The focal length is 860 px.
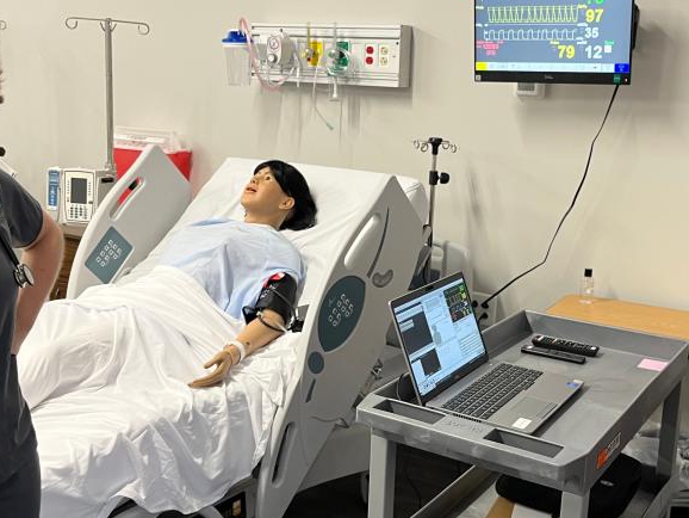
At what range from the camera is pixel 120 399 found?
214 cm

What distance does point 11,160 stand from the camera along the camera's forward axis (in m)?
4.59

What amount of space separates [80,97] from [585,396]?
3263 millimetres

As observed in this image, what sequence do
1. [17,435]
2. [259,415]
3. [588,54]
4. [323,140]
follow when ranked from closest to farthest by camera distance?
[17,435] < [259,415] < [588,54] < [323,140]

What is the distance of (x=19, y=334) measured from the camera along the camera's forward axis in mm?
1585

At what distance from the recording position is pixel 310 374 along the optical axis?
2338 mm

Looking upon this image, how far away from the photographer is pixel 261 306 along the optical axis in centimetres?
255

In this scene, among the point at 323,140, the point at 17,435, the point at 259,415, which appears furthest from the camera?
the point at 323,140

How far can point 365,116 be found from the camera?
3445mm

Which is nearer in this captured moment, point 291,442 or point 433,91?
point 291,442

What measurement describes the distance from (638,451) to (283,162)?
1.49 meters

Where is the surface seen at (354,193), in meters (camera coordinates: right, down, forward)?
(0.04, -0.23, 2.99)

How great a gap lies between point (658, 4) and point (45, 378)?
7.15ft

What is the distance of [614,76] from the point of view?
2734 mm

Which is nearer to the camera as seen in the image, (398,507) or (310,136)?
(398,507)

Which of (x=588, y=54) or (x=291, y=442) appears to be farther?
(x=588, y=54)

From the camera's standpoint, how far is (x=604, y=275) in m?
3.04

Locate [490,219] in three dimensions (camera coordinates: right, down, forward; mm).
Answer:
(551, -151, 3235)

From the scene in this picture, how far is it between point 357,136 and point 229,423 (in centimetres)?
162

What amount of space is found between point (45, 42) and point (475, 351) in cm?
328

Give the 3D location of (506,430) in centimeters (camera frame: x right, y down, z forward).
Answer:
(27, 29, 146)

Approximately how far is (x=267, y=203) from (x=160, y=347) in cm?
77

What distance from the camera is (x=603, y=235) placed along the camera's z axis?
3.01 metres
